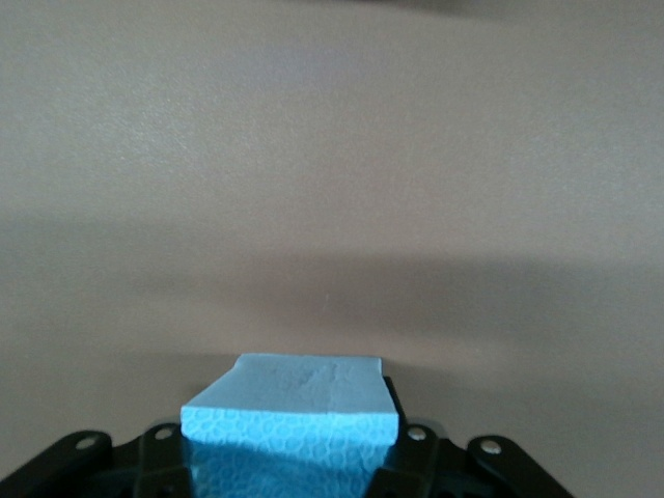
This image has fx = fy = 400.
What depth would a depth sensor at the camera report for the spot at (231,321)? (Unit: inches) 6.2 inches.
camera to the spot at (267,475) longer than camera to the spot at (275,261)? No.
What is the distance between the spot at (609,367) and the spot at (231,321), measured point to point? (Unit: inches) 6.0 inches.
